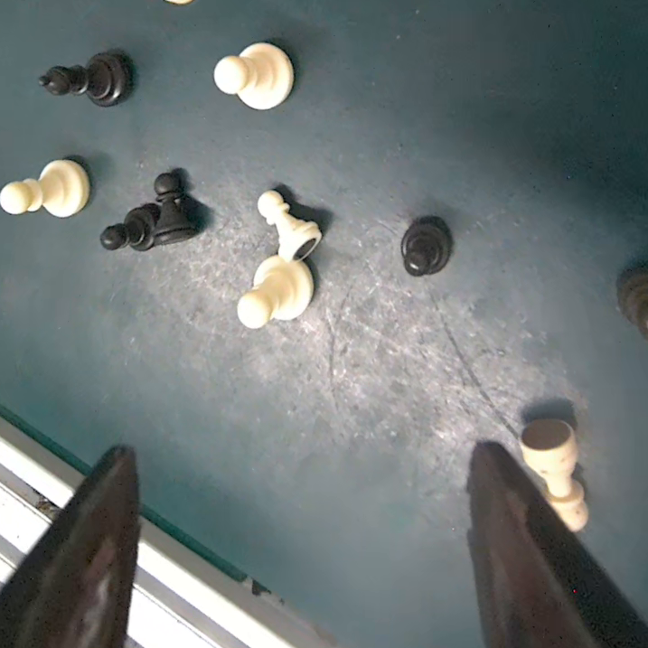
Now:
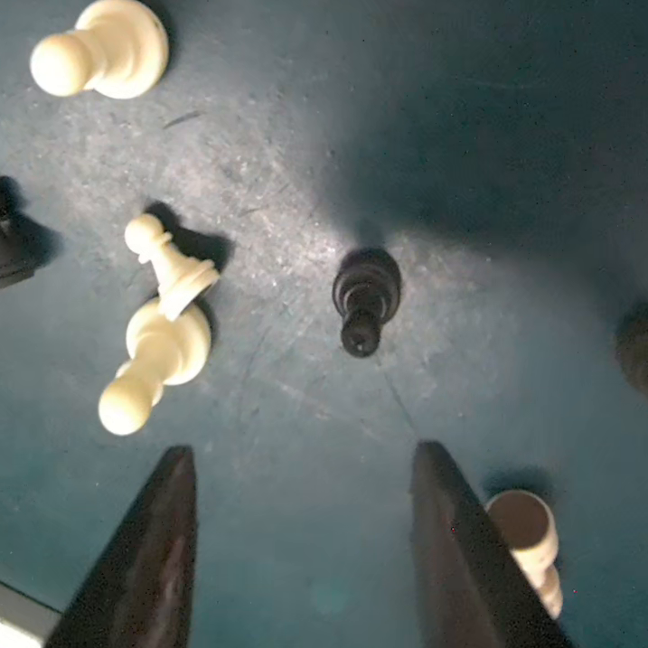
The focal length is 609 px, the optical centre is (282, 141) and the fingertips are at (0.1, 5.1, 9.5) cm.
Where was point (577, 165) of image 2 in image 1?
[575, 152]
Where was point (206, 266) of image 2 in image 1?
[311, 225]
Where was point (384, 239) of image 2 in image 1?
[439, 209]
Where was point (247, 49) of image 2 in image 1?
[344, 77]
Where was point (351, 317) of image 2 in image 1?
[413, 260]
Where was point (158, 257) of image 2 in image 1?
[280, 218]
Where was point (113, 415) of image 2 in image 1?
[248, 312]
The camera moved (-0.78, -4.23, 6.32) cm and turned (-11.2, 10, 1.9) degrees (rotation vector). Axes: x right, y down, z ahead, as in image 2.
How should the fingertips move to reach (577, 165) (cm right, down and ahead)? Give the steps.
Match in image 1: (575, 152)
Lens distortion: small
Without the rotation = (575, 152) rotated by (11.2, -10, -1.9) degrees = (455, 27)
Shift in y = 27 - 165 = -138 px
Pixels from centre = 27 - 141 = -114 px
Depth = (focal length × move down - pixels from centre × move ahead) / shift = (609 × (-4.23) - (-114) × 6.32) / (-138) = (-2576.07 - (-720.48)) / (-138) = -1855.59 / (-138) = 13.4 cm
Right of the camera = (x - centre x) × depth / focal length = (577 - 282) × 13.4 / 609 = 6.5 cm
Down from the camera = (y - centre y) × depth / focal length = (165 - 141) × 13.4 / 609 = 0.5 cm
Offset = (right, down, depth) - fingertips = (6.5, 0.5, 13.4) - (0.1, 5.1, 9.5) = (6.4, -4.6, 3.9) cm
Would the fingertips close on that exact spot? no
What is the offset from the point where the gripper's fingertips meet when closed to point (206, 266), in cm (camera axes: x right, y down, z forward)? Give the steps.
Match in image 1: (311, 225)
Lens distortion: small
Without the rotation = (311, 225) rotated by (11.2, -10, -1.9) degrees = (205, 106)
Shift in y = 106 - 266 = -160 px
Pixels from centre = 106 - 141 = -35 px
Depth = (focal length × move down - pixels from centre × move ahead) / shift = (609 × (-4.23) - (-35) × 6.32) / (-160) = (-2576.07 - (-221.2)) / (-160) = -2354.87 / (-160) = 14.7 cm
Right of the camera ≈ -1.8 cm
Down from the camera ≈ 2.8 cm
Offset = (right, down, depth) - fingertips = (-1.8, 2.8, 14.7) - (0.1, 5.1, 9.5) = (-1.9, -2.3, 5.2) cm
Would the fingertips close on that exact spot? no
